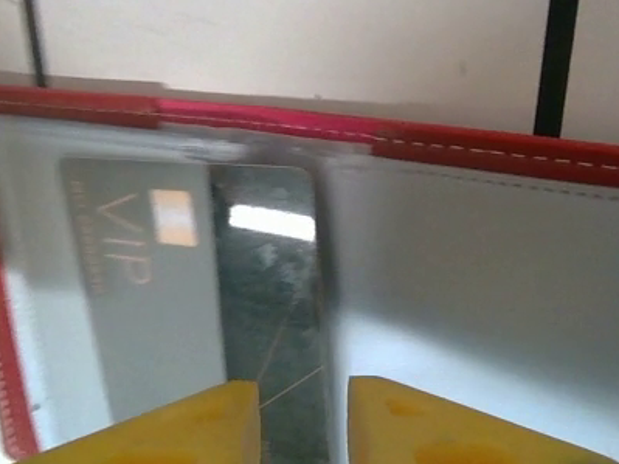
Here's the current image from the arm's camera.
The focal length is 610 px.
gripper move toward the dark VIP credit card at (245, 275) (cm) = 1.0 to the left, 0.6 up, 2.8 forward
